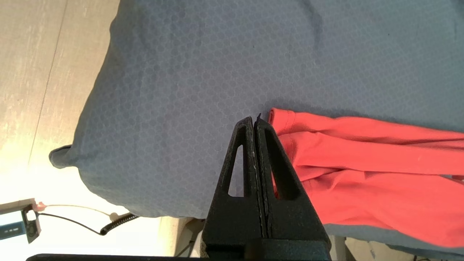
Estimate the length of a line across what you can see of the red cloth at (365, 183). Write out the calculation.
Real size ≈ 12.6 cm
Edges: (359, 225), (376, 120)
Size in the image = sqrt((376 - 359)^2 + (225 - 120)^2) = 106 px
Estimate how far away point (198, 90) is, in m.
0.217
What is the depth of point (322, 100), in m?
0.251
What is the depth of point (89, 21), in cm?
71.4
